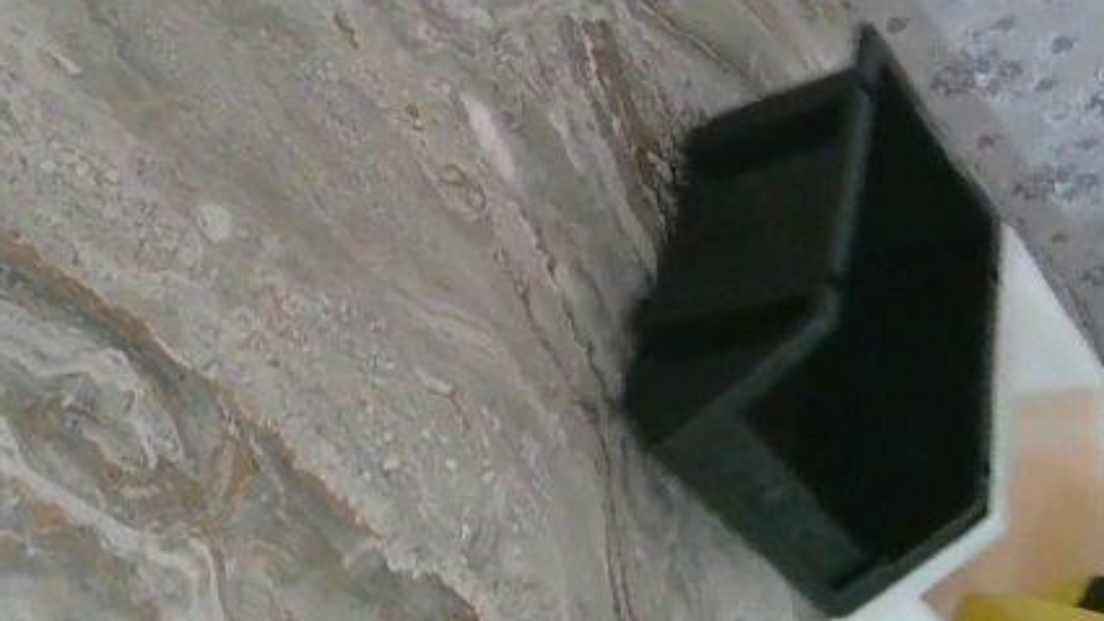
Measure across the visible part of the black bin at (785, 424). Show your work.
Physical span: about 17.7 cm
Opposite edges: (693, 134), (955, 540)
Apparent span = sqrt((955 - 693)^2 + (540 - 134)^2) = 483 px
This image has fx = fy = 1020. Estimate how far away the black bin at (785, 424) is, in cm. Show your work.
Distance from the camera = focal length * physical span / apparent span = 1020 * 17.7 / 483 = 37.4 cm
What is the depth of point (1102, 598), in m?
0.39
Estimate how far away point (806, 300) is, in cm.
30.9
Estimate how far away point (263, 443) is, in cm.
26.0
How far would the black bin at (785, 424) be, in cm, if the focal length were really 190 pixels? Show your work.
Distance from the camera = focal length * physical span / apparent span = 190 * 17.7 / 483 = 7.0 cm
